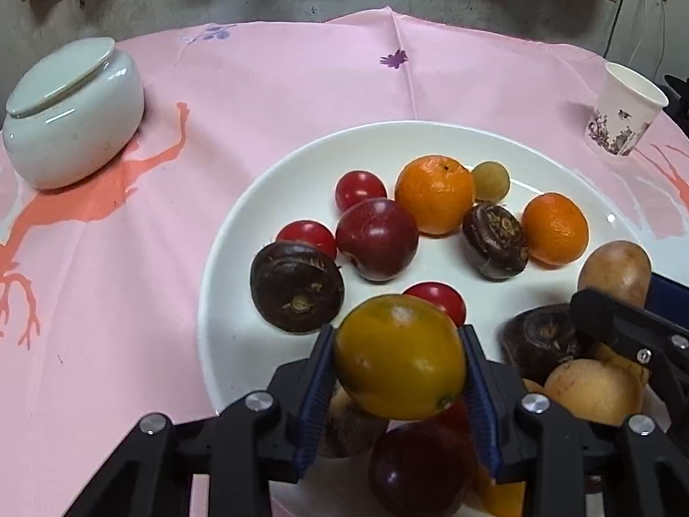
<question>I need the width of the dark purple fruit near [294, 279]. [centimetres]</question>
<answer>That'd be about 4 centimeters.</answer>
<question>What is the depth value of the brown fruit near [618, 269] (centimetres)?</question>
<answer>Roughly 13 centimeters from the viewpoint.</answer>
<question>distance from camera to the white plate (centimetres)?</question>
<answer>About 14 centimeters.</answer>
